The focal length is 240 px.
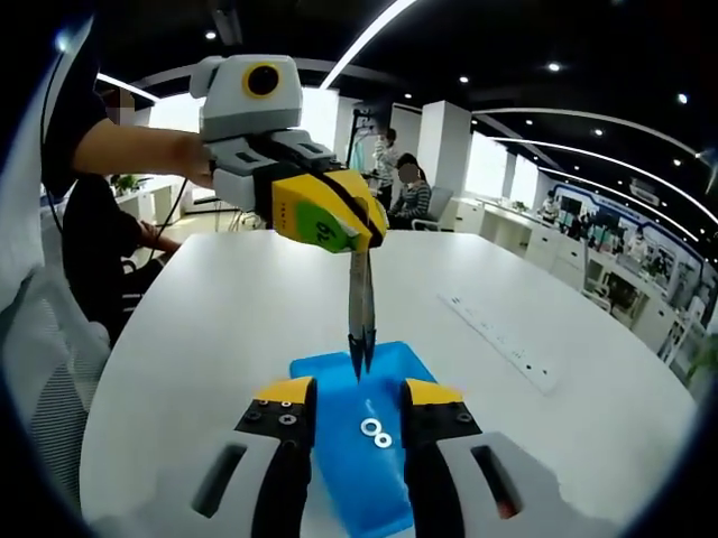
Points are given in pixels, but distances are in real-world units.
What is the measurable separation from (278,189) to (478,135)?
5.67 meters

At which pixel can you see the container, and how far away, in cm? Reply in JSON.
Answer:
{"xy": [338, 450], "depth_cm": 16.6}

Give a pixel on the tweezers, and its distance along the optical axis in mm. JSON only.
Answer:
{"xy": [359, 304], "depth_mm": 116}

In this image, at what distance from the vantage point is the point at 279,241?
626 mm

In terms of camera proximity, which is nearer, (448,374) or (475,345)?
(448,374)

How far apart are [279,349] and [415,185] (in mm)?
2113

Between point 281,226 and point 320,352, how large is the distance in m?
0.21

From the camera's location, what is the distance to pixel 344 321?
347mm

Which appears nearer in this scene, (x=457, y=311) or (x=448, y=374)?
(x=448, y=374)

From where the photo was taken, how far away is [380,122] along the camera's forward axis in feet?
5.20

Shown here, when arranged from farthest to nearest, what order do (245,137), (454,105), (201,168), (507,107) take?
(454,105) → (507,107) → (201,168) → (245,137)

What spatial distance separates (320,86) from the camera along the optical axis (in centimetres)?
325.5

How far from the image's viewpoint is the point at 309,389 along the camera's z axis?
9.0cm

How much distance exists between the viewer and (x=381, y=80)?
3.00 meters

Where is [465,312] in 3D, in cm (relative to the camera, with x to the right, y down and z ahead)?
(19.3, 7.1, 40.5)

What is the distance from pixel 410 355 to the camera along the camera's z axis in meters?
0.23

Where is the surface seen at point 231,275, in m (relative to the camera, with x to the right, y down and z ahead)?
(-0.256, 0.002, 0.424)

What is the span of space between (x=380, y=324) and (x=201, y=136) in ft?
1.06

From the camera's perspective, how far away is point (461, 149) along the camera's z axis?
12.085 ft
